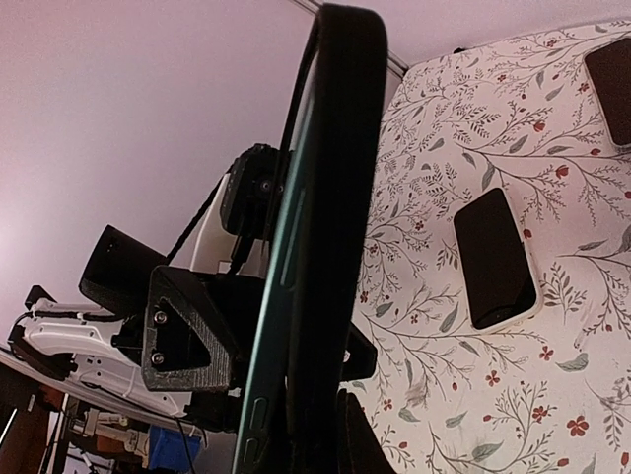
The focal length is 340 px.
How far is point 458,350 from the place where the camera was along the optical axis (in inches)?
11.75

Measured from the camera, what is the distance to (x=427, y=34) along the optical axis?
54.0 cm

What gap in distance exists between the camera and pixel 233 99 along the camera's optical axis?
62.2 cm

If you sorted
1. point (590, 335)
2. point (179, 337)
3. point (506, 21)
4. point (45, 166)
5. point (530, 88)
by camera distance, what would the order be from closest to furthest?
point (179, 337)
point (590, 335)
point (530, 88)
point (506, 21)
point (45, 166)

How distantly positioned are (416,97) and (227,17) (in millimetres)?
415

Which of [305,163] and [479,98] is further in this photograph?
[479,98]

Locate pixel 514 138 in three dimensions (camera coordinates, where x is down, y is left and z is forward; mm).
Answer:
(-114, -232, 339)

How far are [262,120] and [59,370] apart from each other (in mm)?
577

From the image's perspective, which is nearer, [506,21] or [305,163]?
[305,163]

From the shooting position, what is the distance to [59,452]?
2.049ft

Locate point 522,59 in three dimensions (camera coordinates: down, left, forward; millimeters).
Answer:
(-245, -286, 364)

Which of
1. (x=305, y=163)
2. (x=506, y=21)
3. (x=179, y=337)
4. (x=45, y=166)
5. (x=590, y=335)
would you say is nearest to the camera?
(x=305, y=163)

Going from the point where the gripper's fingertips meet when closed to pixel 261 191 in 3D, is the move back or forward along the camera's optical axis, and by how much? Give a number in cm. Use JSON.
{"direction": "forward", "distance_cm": 9.4}

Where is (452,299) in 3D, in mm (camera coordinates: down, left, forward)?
(68, -144, 335)

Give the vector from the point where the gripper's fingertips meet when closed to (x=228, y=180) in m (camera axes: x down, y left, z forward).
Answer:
(-0.084, 0.053, 0.096)

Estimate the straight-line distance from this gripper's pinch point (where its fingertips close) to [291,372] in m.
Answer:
0.04

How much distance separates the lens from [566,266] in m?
0.23

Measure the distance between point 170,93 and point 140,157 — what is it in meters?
0.14

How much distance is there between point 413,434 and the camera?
0.29 metres

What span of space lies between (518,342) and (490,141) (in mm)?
249

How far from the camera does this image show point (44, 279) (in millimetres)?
557

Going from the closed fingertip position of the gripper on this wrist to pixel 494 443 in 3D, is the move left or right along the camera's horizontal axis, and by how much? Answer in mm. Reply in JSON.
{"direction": "right", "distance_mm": 147}

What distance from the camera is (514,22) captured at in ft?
1.25

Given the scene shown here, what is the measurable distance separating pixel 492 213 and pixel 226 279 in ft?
0.91

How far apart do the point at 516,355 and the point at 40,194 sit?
80.7cm

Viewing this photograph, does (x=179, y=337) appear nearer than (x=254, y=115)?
Yes

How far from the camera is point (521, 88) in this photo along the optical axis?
353mm
